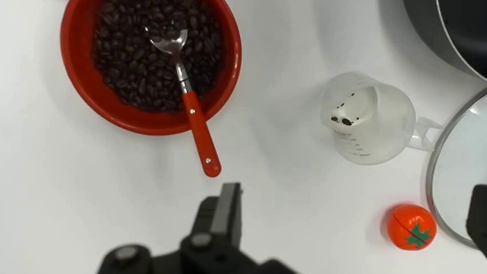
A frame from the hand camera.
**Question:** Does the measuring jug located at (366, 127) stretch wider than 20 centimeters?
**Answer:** Nope.

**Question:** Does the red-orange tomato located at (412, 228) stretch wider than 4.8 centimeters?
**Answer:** Yep.

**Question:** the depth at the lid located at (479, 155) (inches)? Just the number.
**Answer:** 20.8

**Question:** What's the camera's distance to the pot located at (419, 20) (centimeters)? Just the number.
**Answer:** 40.2

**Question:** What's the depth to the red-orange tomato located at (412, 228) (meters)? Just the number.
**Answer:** 0.512

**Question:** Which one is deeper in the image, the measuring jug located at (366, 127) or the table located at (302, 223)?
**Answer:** table

